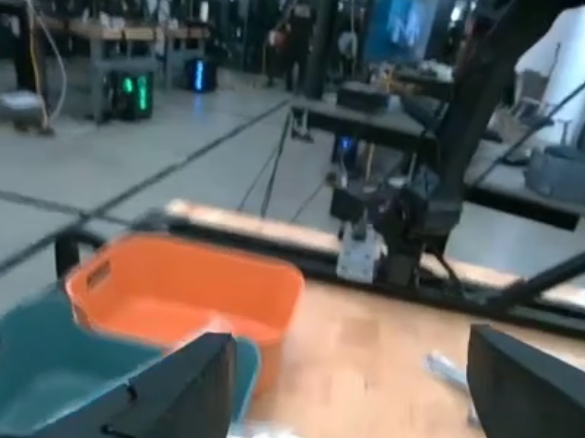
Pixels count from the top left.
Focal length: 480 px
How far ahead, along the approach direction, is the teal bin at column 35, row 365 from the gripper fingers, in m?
0.239 meters
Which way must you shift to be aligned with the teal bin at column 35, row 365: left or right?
left
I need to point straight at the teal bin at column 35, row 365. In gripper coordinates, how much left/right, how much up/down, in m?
left by 0.235 meters and down by 0.161 meters
